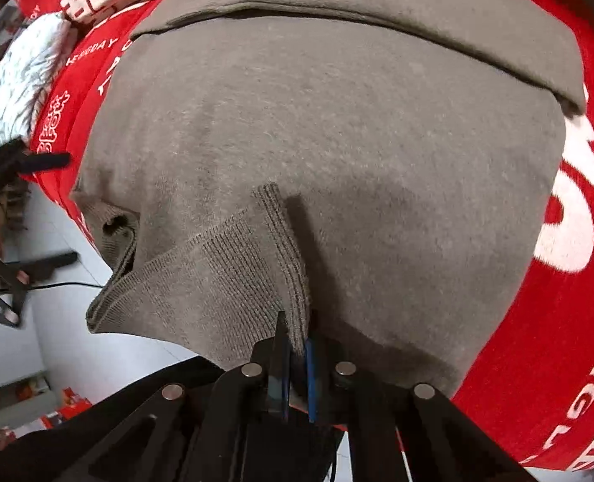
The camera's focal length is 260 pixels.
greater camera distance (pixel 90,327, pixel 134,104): pixel 134,104
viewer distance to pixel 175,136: 0.169 m
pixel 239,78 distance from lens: 0.151 m
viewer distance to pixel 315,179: 0.133 m
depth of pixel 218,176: 0.155 m
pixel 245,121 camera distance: 0.149 m
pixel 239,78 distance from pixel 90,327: 0.230 m
